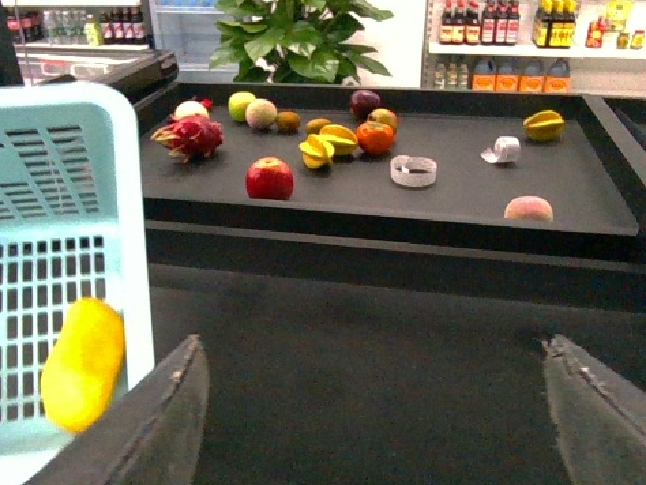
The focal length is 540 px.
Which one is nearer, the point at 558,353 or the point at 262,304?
the point at 558,353

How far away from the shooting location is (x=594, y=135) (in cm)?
129.2

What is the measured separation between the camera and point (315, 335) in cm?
74.9

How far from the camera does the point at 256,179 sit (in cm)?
105.3

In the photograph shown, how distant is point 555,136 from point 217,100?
37.11 inches

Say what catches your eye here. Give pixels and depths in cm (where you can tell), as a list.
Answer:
- shelf bottles (513, 26)
- raised dark display shelf (455, 187): 113.9 cm
- red apple (270, 179): 105.2 cm
- leafy green plant (300, 14)
- pink dragon fruit (190, 138): 122.5 cm

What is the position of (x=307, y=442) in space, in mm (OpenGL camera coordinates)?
(-17, -221, -607)

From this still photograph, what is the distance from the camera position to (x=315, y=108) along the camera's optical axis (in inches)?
62.33

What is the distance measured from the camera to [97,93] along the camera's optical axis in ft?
1.279

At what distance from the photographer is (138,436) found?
73 mm

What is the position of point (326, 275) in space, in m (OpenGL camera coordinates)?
(0.005, -0.052, -0.849)

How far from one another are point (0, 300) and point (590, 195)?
1.039m

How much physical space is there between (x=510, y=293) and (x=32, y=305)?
62.3 centimetres

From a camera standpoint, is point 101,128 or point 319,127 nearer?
point 101,128

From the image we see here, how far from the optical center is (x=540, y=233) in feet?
2.847

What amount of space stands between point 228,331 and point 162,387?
0.693 meters

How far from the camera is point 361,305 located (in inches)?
31.66
